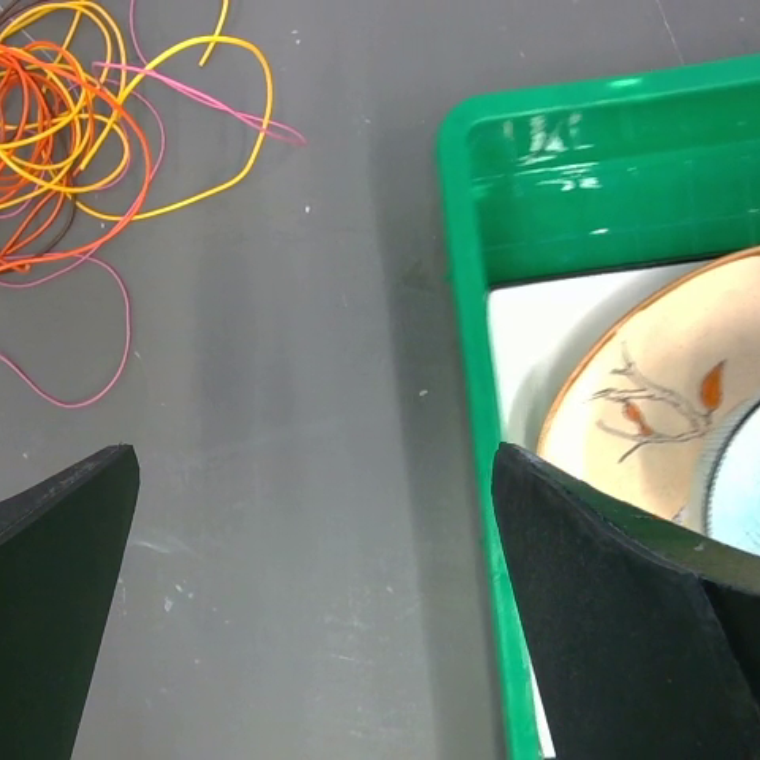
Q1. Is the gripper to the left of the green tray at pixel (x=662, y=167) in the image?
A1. Yep.

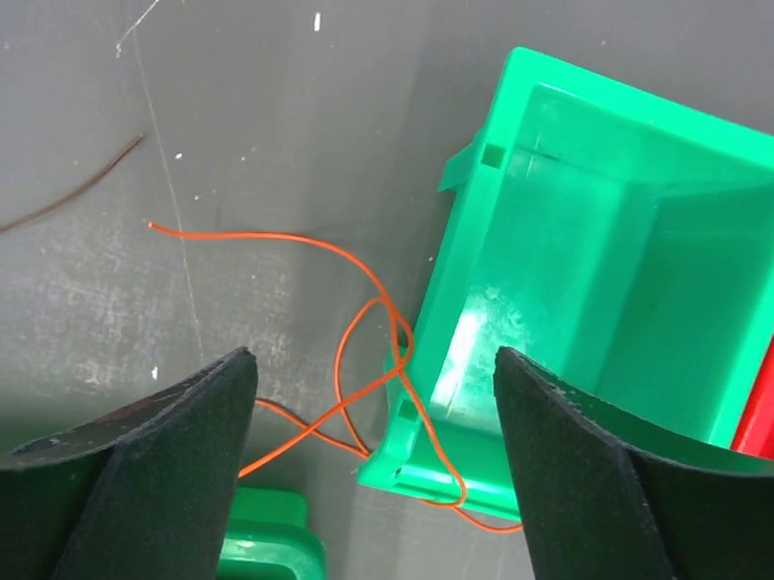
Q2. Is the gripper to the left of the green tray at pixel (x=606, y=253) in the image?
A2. Yep.

